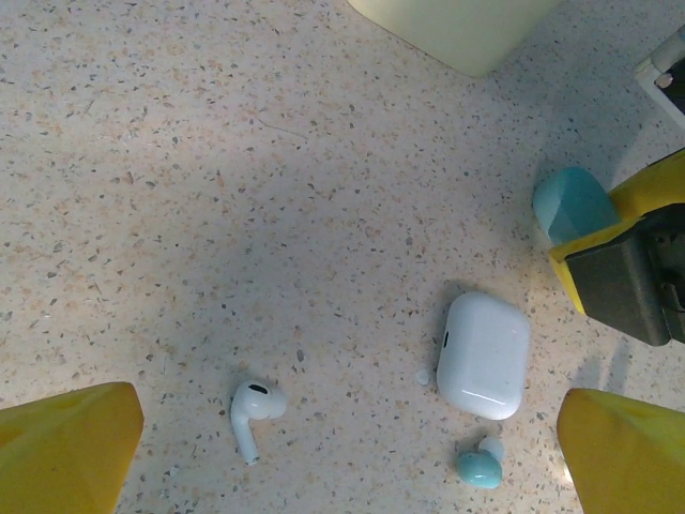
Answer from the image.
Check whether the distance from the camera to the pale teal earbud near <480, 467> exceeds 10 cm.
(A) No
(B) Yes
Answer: (B)
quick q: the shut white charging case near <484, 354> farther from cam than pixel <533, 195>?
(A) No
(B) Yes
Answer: (A)
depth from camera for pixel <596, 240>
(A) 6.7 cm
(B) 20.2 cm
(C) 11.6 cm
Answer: (B)
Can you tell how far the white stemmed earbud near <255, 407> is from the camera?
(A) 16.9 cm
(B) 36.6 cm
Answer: (A)
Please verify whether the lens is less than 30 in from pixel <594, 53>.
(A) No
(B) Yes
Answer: (B)
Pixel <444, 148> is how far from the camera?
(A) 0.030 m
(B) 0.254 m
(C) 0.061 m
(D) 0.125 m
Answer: (B)
